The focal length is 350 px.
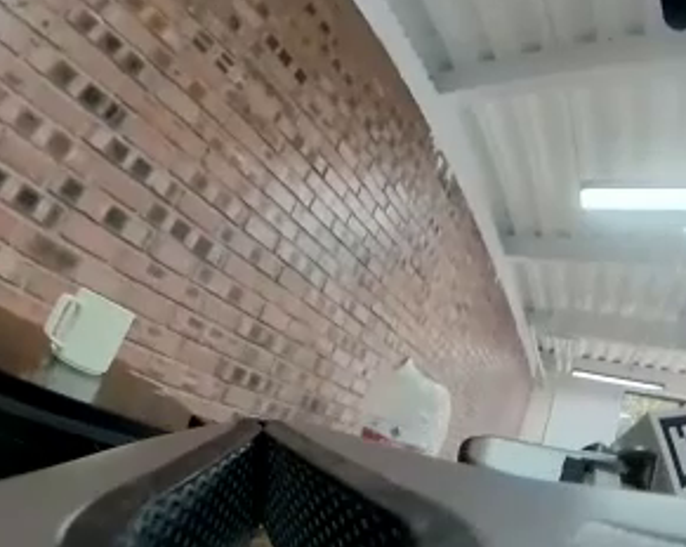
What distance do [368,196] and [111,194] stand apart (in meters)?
0.89

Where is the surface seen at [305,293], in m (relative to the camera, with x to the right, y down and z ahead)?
(-0.110, 0.060, 1.053)

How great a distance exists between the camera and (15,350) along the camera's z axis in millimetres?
275

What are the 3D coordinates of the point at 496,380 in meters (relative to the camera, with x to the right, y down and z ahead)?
(1.400, 0.960, 3.177)

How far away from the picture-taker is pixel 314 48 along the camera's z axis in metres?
0.99

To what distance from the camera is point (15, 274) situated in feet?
1.47

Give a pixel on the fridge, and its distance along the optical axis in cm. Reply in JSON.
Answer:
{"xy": [5, 425], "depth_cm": 21.0}

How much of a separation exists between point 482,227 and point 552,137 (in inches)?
27.14

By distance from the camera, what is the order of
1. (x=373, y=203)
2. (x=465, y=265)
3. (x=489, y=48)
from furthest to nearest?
1. (x=465, y=265)
2. (x=489, y=48)
3. (x=373, y=203)

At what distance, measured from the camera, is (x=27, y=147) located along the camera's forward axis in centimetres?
43.8

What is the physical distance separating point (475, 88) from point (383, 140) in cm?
76.1

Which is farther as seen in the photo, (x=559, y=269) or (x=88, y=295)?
(x=559, y=269)

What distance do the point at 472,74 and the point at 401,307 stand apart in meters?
1.25

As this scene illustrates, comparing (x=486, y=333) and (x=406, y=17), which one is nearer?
(x=406, y=17)

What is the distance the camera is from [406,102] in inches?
57.31

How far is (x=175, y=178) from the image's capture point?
27.00 inches

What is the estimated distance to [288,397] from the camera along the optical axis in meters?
1.05

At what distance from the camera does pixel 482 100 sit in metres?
1.73
